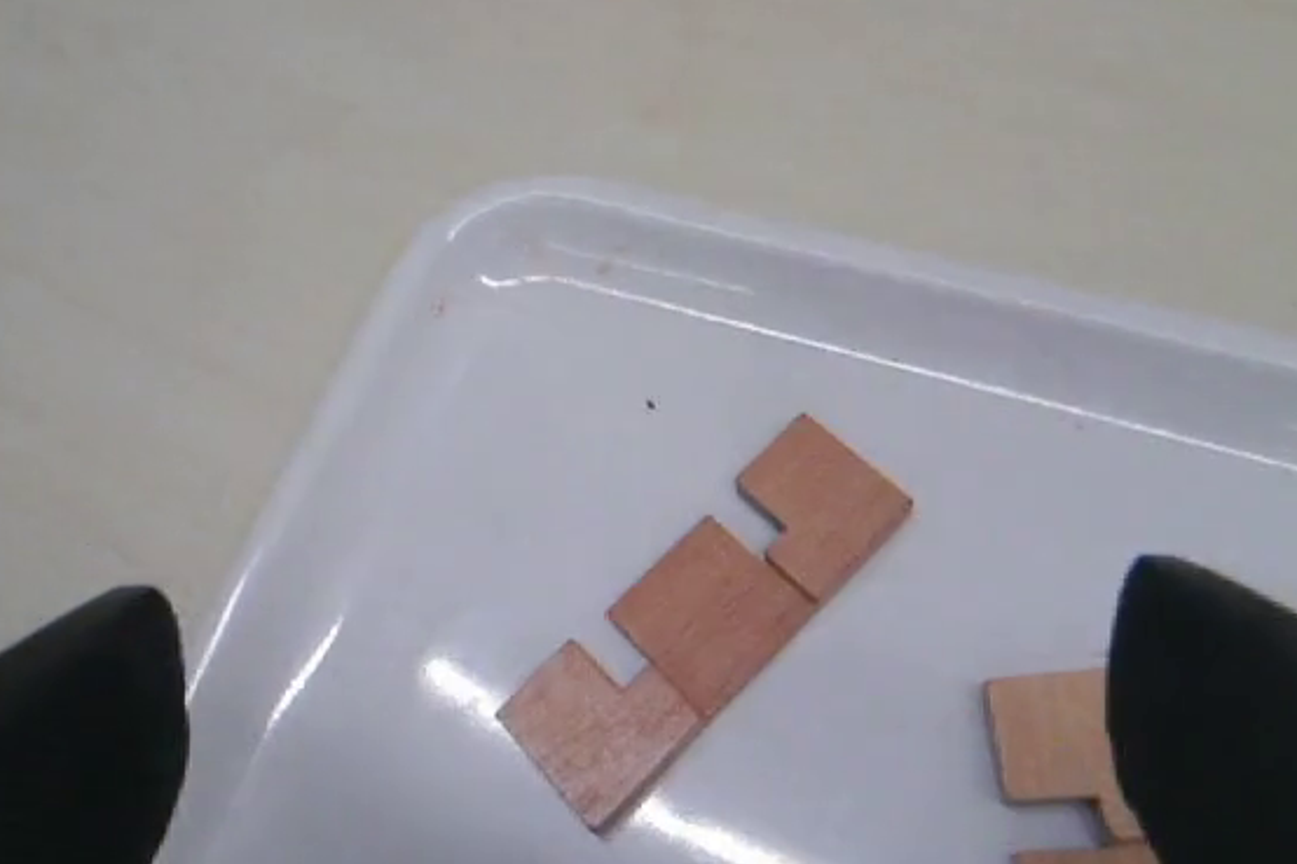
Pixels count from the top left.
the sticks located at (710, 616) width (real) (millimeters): 27
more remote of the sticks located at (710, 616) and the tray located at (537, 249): tray
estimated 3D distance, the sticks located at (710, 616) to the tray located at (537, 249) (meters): 0.086
